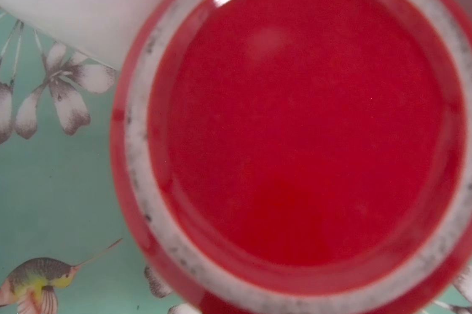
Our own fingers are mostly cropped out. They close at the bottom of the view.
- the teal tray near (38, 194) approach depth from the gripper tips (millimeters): 59
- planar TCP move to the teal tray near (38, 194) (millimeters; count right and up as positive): (-120, +4)
